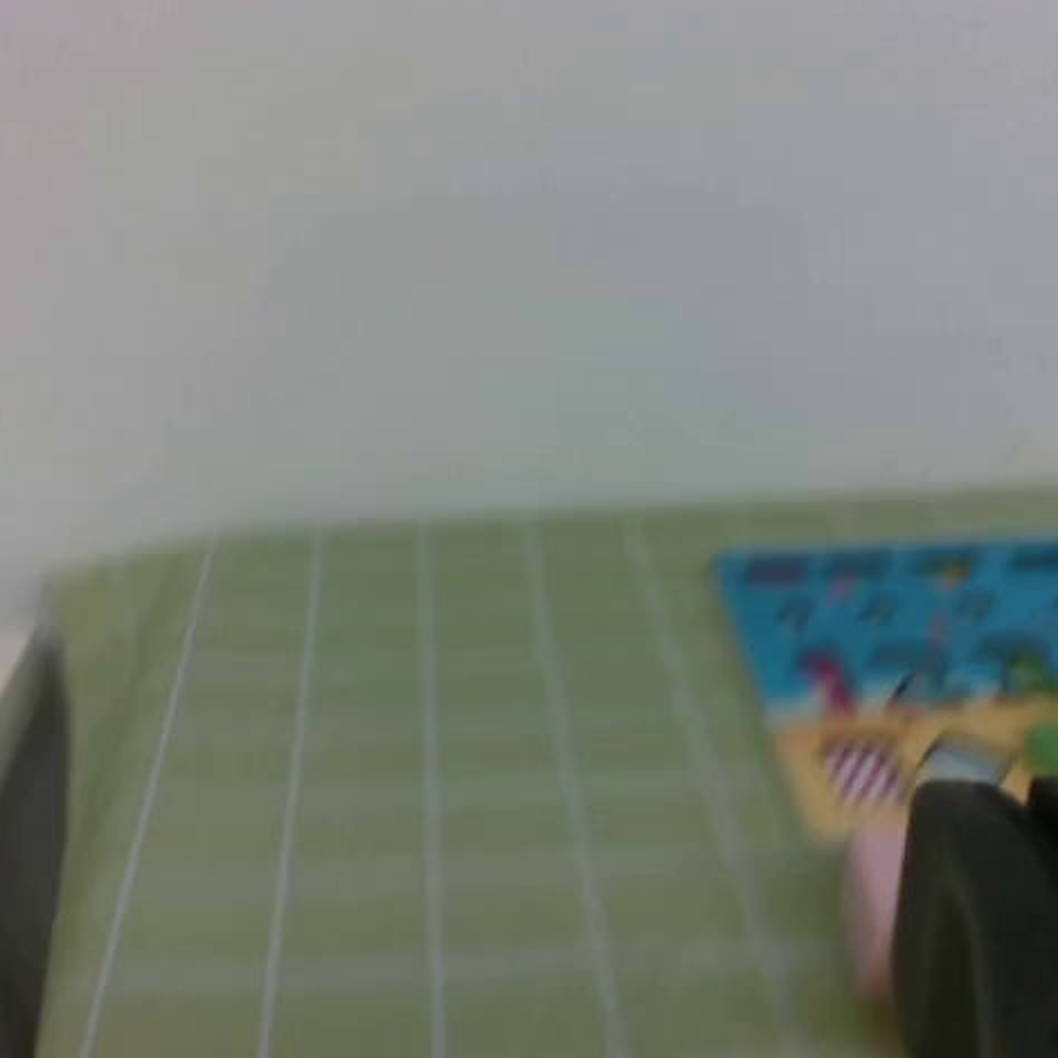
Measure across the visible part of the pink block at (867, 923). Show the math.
Physical size ≈ 4.7 cm
Edges: (861, 990), (877, 826)
Apparent size = √((877 - 861)² + (990 - 826)²) = 165 px
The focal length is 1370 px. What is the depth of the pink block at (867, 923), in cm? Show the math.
Depth = focal length · physical size / apparent size = 1370 · 4.7 / 165 = 39.0 cm
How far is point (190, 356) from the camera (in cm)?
62.1
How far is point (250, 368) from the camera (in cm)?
62.4
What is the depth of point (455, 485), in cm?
66.1
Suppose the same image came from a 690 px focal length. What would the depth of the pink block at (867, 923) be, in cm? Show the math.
Depth = focal length · physical size / apparent size = 690 · 4.7 / 165 = 19.7 cm
